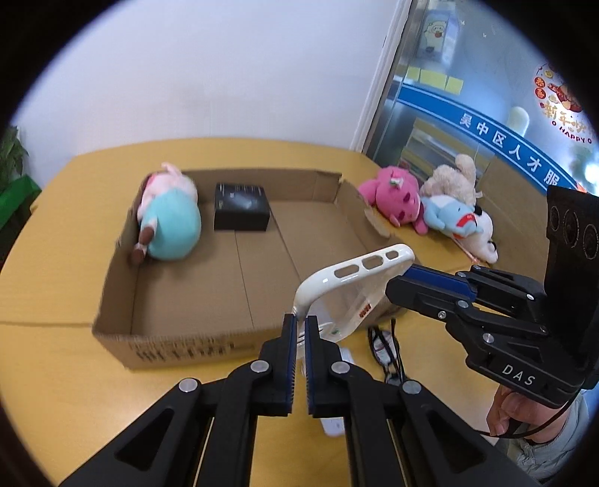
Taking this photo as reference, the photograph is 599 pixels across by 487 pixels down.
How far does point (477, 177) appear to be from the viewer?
59.9 centimetres

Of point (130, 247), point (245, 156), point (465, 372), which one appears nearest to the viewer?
point (130, 247)

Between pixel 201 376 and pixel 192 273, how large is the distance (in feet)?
0.505

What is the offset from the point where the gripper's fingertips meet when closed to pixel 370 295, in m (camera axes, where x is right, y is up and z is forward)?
(0.045, 0.012, 0.010)

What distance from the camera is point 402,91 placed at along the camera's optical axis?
79.3 centimetres

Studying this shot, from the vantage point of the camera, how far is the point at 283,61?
63.4cm

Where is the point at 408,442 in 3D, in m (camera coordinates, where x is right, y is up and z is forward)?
(0.031, -0.052, 0.045)

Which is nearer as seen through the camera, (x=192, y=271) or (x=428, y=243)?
(x=192, y=271)

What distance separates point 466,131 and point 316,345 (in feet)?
3.046

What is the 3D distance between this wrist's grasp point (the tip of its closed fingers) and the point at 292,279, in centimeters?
22.8

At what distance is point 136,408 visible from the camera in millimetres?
169

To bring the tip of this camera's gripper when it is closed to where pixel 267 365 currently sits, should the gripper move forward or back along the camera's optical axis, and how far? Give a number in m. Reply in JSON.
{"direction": "back", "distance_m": 0.055}

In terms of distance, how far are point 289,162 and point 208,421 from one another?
0.750 metres

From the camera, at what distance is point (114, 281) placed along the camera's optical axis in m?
0.201

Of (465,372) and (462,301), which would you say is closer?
(462,301)

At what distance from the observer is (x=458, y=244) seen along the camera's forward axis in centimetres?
61.7

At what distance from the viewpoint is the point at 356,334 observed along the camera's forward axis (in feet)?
1.046

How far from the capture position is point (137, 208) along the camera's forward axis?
286mm

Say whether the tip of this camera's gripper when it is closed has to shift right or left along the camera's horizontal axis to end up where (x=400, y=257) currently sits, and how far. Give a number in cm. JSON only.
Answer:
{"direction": "right", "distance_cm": 5.9}

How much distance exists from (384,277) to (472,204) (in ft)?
2.267

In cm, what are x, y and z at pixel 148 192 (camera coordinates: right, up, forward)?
(-22.9, 10.0, 28.0)

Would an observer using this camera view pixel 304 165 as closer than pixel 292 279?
No

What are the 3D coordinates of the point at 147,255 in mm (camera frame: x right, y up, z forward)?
(-246, 7, 311)

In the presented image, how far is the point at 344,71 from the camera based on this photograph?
28.49 inches

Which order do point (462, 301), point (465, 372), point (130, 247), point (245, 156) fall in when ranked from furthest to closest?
point (245, 156) > point (465, 372) > point (130, 247) > point (462, 301)

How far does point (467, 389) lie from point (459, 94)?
0.955 meters

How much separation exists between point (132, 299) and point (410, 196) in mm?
619
